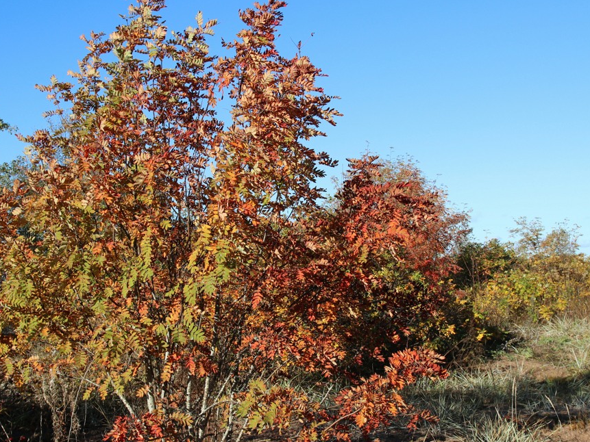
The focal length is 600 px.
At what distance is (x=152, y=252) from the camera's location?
355 cm

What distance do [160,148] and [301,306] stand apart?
4.25ft

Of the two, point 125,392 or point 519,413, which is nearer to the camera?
point 125,392

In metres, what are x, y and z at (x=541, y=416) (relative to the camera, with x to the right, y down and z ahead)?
(2.49, 1.98, 5.94)

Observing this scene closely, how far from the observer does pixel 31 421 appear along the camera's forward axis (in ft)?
16.4

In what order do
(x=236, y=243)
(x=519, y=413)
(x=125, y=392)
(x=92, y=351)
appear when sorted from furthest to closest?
(x=519, y=413) → (x=125, y=392) → (x=92, y=351) → (x=236, y=243)

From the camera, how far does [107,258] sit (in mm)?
3439

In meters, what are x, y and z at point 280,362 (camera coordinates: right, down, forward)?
(-0.09, 0.92, 3.85)

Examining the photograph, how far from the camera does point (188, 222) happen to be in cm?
375

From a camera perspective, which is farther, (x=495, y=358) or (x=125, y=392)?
(x=495, y=358)

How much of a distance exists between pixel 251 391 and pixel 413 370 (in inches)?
36.3

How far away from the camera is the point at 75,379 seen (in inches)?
167

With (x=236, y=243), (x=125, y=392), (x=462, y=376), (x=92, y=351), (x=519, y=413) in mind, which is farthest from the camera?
(x=462, y=376)

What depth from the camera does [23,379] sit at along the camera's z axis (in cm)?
379

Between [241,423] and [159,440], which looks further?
[241,423]

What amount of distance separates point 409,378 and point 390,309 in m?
0.69

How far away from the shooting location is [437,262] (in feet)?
27.7

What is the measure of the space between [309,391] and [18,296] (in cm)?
328

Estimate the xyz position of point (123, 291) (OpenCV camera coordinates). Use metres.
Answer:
(-0.93, 0.38, 3.21)

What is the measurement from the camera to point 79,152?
3546mm

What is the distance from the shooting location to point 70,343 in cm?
365

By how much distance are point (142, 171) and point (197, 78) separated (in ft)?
2.61

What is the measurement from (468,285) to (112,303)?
9.77m
